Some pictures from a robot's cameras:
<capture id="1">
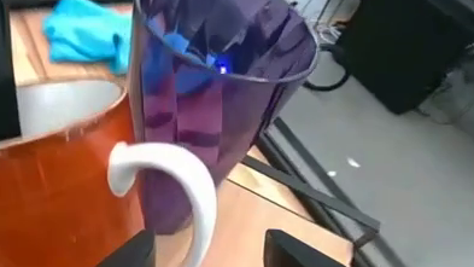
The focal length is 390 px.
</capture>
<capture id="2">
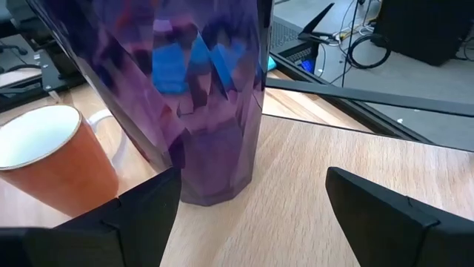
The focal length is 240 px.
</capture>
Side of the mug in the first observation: left.
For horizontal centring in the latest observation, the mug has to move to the right.
